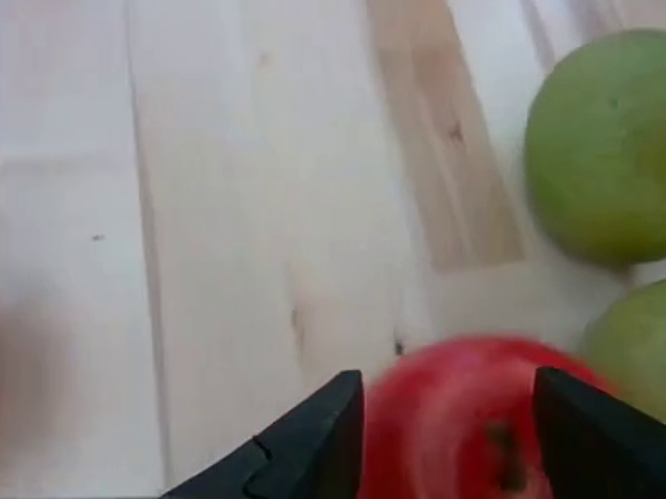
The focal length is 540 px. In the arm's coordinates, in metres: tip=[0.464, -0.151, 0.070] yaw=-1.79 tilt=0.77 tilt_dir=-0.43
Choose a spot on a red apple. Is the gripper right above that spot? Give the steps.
Red apple: pixel (469, 471)
Where the gripper would land: (436, 404)
Error right in the picture ≈ 0.006 m
Error up in the picture ≈ -0.014 m
Picture right, in the arm's axes = (cos(yaw), sin(yaw)) = (cos(-1.79), sin(-1.79)) = (-0.217, -0.976)
Picture up, in the arm's axes = (-sin(yaw), cos(yaw)) = (0.976, -0.217)
Move = error right × picture right + error up × picture up = 0.006 × (-0.217, -0.976) + (-0.014) × (0.976, -0.217) = (-0.015, -0.003) m
New position = tip + move = (0.464, -0.151) + (-0.015, -0.003) = (0.449, -0.154) m
Length of the move = √((-0.015)² + (-0.003)²) = 0.015 m
Lined up (within 0.02 m)? 0.015 < 0.02, so yes
